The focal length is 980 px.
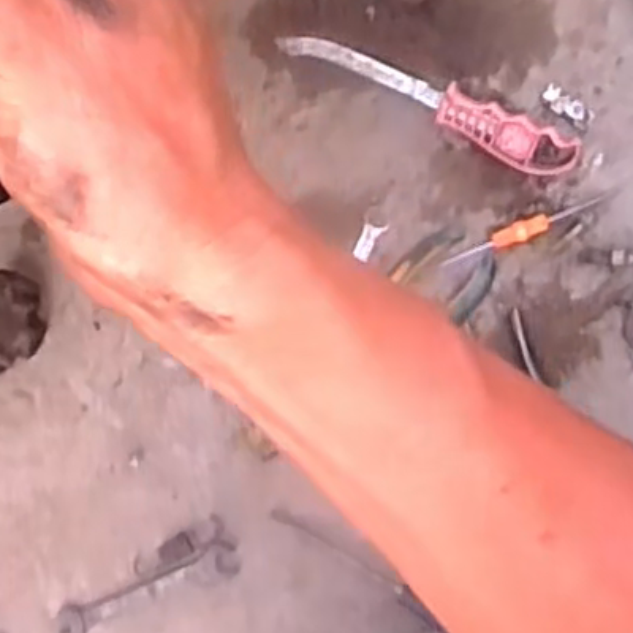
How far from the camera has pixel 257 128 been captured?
0.677 meters

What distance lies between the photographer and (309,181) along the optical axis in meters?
0.677

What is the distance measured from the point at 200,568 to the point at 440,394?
453 mm

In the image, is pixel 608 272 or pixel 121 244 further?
pixel 608 272

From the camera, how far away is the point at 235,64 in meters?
0.697

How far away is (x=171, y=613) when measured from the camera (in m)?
0.657

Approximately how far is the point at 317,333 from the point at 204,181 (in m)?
0.044

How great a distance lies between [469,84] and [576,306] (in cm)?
16.5

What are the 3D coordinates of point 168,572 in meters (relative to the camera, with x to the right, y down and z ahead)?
(-0.099, 0.170, 0.657)

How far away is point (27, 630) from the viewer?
67.0 cm

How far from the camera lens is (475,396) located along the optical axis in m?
0.243

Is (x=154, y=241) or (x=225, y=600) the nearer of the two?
(x=154, y=241)

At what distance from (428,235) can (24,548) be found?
0.352m

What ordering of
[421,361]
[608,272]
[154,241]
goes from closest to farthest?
[154,241], [421,361], [608,272]

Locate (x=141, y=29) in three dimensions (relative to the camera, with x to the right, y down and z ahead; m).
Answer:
(-0.038, -0.063, 0.213)

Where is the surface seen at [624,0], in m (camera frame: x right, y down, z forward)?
(0.204, -0.210, 0.651)

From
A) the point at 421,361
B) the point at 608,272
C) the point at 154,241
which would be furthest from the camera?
the point at 608,272

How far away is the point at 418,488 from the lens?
252 millimetres

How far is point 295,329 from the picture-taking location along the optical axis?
230 mm

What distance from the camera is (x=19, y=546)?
2.229 ft

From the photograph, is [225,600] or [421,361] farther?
[225,600]

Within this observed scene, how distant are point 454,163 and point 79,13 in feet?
1.592

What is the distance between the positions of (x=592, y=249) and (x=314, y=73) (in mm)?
223
